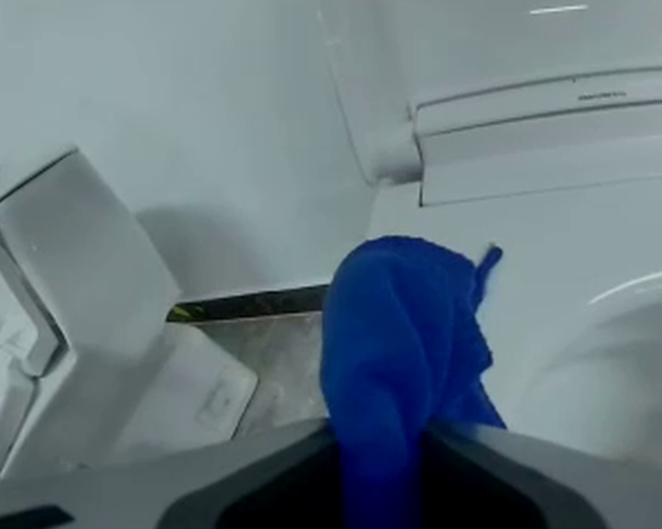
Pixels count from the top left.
<question>Which has the lower depth value, the blue cloth at <398, 350> or the point at <116, 336>? Reply in plain English.</question>
<answer>The blue cloth at <398, 350>, it seems.</answer>
<question>Which has the lower depth value, the point at <478, 263> or the point at <192, 214>? Reply in plain English.</question>
<answer>The point at <478, 263>, it seems.</answer>
<question>Which has the lower depth value, the point at <614, 107> or the point at <272, 18>? Reply in plain English.</question>
<answer>The point at <614, 107>, it seems.</answer>
<question>Which has the lower depth value, the point at <629, 170> or the point at <105, 247>? Reply in plain English.</question>
<answer>The point at <629, 170>, it seems.</answer>
<question>how far away is the blue cloth at <398, 350> from the point at <116, 336>
(in centimeters) Reply in plain English.</question>
<answer>About 54.4cm, straight-line.</answer>
<question>need distance the point at <192, 214> to the point at <272, 18>
(in centimeters) Reply in plain English.</question>
<answer>That's roughly 46.7cm.</answer>
